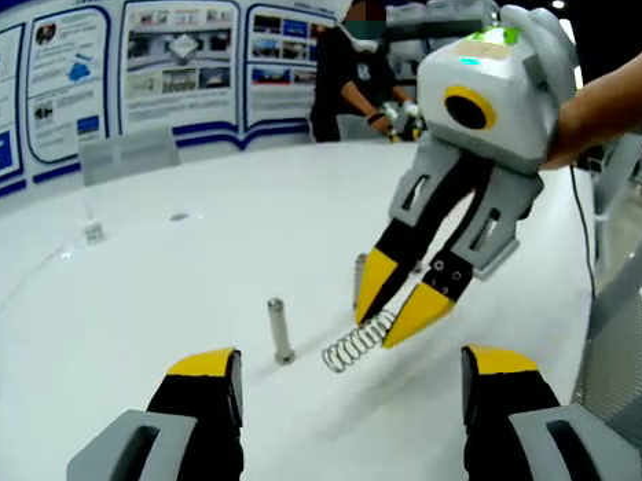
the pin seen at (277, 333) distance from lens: 20.7 centimeters.
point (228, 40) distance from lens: 181.1 centimeters.
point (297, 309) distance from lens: 28.1 centimeters.
